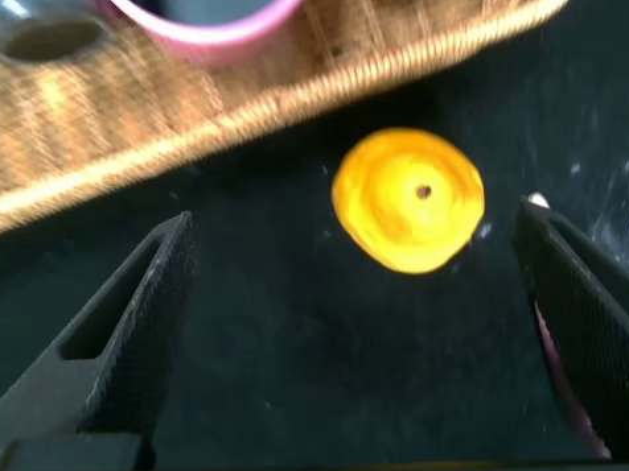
The surface at (81, 449) is how far from the surface at (510, 321)? Reply in plain English.
Around 256 mm, point to point.
Which is nearer to us in this shot, the surface at (587, 337) or the surface at (510, 321)? Reply in plain English.
The nearer one is the surface at (587, 337).
From the camera, how far is the surface at (456, 21)? Reply in plain English.
About 223 mm.
Does the surface at (530, 104) lie beyond 300 mm of the camera?
no
Tell me the distance between the surface at (599, 267) and the surface at (587, 337). Reply in plain English.
Looks like 16 mm.
How far is the surface at (153, 317) from me, looking through this camera? Reply in plain English.
It's about 95 mm away.
